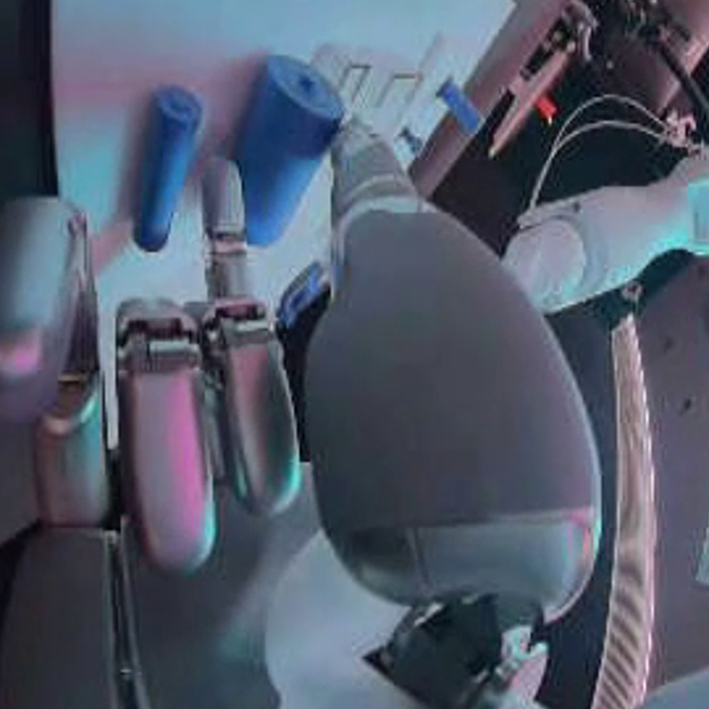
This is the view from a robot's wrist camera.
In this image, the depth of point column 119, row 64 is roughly 7 centimetres.
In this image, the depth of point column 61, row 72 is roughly 5 centimetres.
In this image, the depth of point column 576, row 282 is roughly 40 centimetres.
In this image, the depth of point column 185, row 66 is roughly 8 centimetres.
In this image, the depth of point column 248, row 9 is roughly 8 centimetres.
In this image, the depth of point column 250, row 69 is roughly 11 centimetres.
